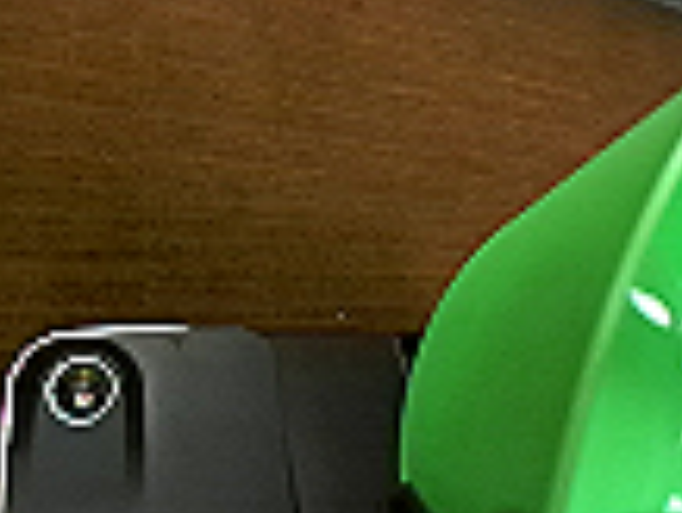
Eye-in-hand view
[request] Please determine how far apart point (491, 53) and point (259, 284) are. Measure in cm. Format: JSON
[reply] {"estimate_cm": 66.5}
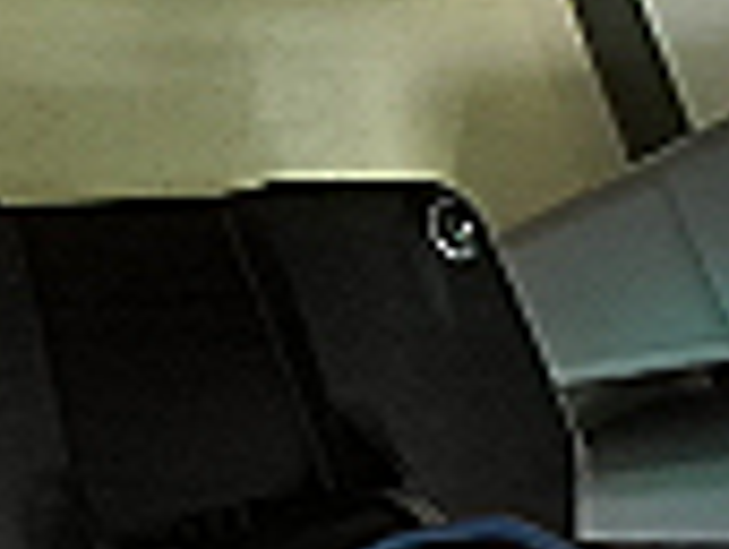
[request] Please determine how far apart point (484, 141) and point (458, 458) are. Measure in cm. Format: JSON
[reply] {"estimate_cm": 72.0}
